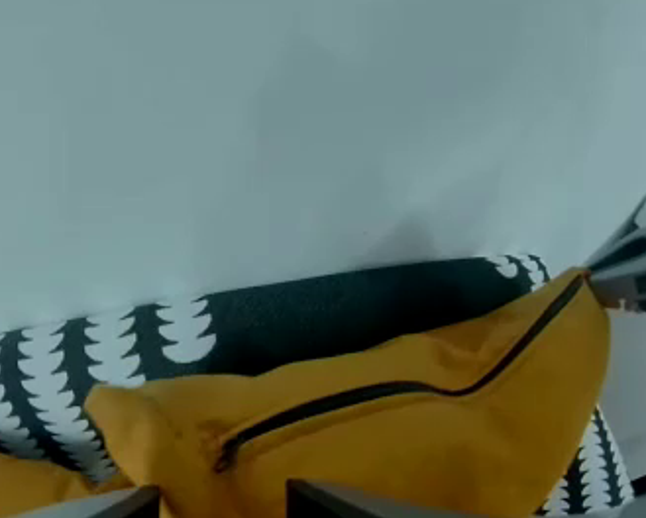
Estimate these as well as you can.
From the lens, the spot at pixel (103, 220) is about 0.169m away.
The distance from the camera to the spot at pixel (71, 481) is 0.118m.
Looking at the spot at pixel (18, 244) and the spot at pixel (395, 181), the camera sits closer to the spot at pixel (18, 244).
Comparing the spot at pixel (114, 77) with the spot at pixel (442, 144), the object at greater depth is the spot at pixel (442, 144).
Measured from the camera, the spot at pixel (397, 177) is 0.264m away.
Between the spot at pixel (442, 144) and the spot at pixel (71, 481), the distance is 0.399m.
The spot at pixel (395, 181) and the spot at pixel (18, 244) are 0.296m apart.
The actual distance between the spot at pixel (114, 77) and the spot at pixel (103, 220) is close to 0.093m.
